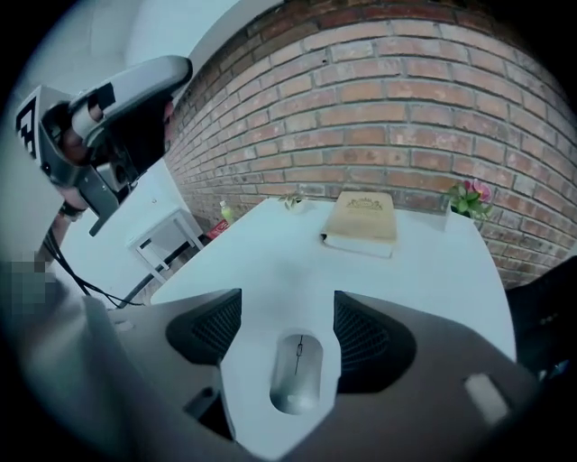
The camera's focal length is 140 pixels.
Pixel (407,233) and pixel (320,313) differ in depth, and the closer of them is pixel (320,313).
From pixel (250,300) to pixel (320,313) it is 0.133 meters.
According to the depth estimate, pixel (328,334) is 0.167 meters from the camera.
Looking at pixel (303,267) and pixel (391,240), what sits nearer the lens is pixel (391,240).
